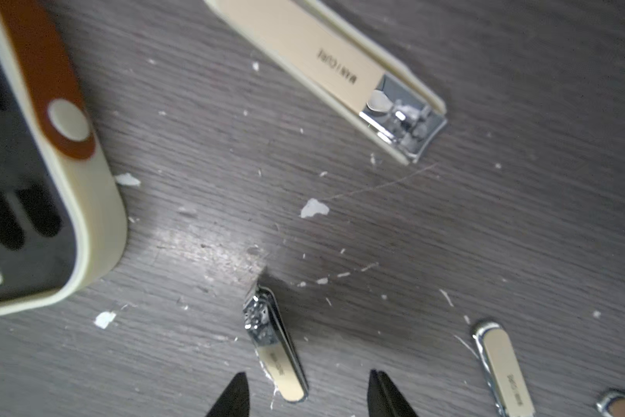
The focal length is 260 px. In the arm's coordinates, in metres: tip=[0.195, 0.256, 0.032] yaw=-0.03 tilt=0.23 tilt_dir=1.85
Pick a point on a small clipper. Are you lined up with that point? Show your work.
Small clipper: pixel (274, 346)
Spot straight below the gripper: (324, 344)
Gap right in the picture ≈ -0.022 m
Gap up in the picture ≈ -0.001 m
Picture right, in the arm's axes = (cos(yaw), sin(yaw)) = (cos(-0.03), sin(-0.03)) = (1.000, -0.030)
Picture up, in the arm's axes = (-sin(yaw), cos(yaw)) = (0.030, 1.000)
Move = gap right × picture right + gap up × picture up = -0.022 × (1.000, -0.030) + (-0.001) × (0.030, 1.000) = (-0.022, 0.000) m
New position = tip + move = (0.195, 0.256) + (-0.022, 0.000) = (0.173, 0.256) m
Length of the move = √((-0.022)² + 0.000²) = 0.022 m
Lined up (within 0.02 m)? 0.022 ≥ 0.02, so no
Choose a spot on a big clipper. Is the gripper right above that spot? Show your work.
Big clipper: pixel (335, 76)
Spot straight below the gripper: (324, 344)
Gap right in the picture ≈ 0.004 m
Gap up in the picture ≈ 0.095 m
Picture right, in the arm's axes = (cos(yaw), sin(yaw)) = (cos(-0.03), sin(-0.03)) = (1.000, -0.030)
Picture up, in the arm's axes = (-sin(yaw), cos(yaw)) = (0.030, 1.000)
Move = gap right × picture right + gap up × picture up = 0.004 × (1.000, -0.030) + 0.095 × (0.030, 1.000) = (0.007, 0.095) m
New position = tip + move = (0.195, 0.256) + (0.007, 0.095) = (0.202, 0.351) m
Length of the move = √(0.007² + 0.095²) = 0.095 m
Lined up (within 0.02 m)? 0.095 ≥ 0.02, so no
